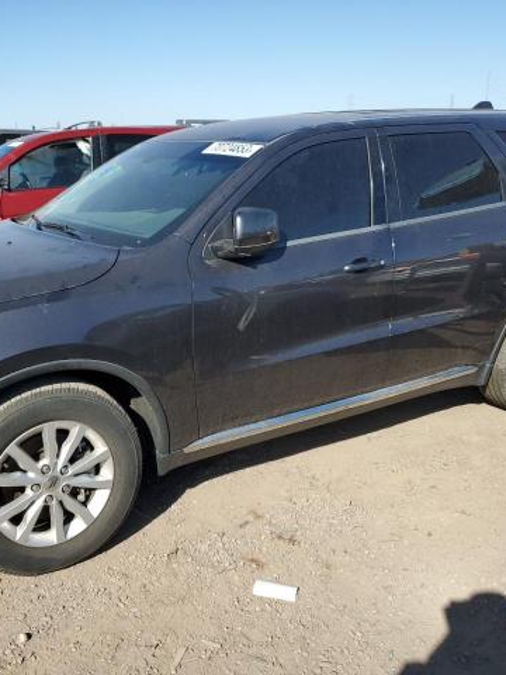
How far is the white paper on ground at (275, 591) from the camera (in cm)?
282.0
